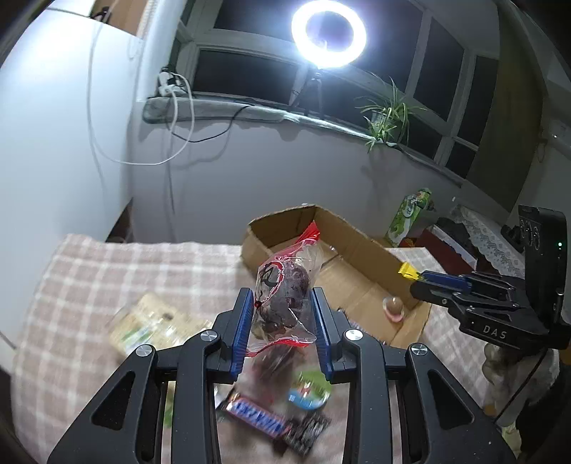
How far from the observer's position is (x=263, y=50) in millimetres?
940

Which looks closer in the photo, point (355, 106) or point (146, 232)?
point (146, 232)

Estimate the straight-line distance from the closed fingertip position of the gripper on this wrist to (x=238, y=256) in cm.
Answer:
20.4

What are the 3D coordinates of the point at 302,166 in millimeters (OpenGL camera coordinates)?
(67, 234, -696)

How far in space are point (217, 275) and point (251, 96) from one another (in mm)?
1266

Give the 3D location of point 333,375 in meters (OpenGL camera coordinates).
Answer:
(0.019, -0.050, -0.067)

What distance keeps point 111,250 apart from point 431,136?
231.1 centimetres

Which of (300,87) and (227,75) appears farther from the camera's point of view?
(300,87)

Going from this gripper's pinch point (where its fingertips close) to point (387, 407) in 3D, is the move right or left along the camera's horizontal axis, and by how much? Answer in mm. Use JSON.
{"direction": "right", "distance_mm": 30}

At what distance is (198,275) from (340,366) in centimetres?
24.5

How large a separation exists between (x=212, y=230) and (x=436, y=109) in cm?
207.0

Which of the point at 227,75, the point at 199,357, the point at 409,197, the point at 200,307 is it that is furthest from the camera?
the point at 227,75

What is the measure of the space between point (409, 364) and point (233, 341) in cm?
6.8

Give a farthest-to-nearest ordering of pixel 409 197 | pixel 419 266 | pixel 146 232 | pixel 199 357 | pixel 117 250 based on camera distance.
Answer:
pixel 409 197 → pixel 146 232 → pixel 419 266 → pixel 117 250 → pixel 199 357

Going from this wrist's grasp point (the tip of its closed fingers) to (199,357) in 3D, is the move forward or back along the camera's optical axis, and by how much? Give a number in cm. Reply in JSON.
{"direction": "back", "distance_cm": 6.5}

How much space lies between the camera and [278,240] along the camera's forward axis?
0.360m

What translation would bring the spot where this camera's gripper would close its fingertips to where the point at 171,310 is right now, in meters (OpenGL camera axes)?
(-0.109, -0.038, -0.061)

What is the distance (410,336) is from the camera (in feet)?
0.694

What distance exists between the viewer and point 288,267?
0.395 feet

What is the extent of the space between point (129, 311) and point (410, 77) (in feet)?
6.660

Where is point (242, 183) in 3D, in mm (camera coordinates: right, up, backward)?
(-126, 172, -683)

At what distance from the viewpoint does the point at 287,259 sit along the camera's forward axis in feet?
0.408

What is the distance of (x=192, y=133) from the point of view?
547 mm

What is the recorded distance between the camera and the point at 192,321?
0.617 ft

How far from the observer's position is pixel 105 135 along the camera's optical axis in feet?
1.111

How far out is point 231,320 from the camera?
0.296ft
